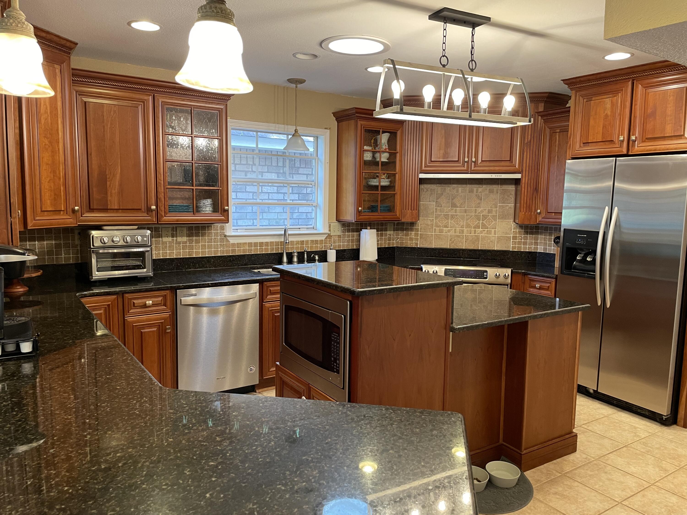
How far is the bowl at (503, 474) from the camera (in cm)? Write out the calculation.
Endpoints: (487, 471), (520, 471)
Physical size: about 17.9 cm
Size in pixels = 520 - 487 = 33 px
Focal length: about 520 px
Depth = focal length * physical size / size in pixels = 520 * 17.9 / 33 = 282.1 cm
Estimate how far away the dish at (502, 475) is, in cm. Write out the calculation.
Endpoints: (487, 471), (520, 471)
Physical size: about 18.0 cm
Size in pixels = 520 - 487 = 33 px
Depth = focal length * physical size / size in pixels = 520 * 18.0 / 33 = 283.6 cm
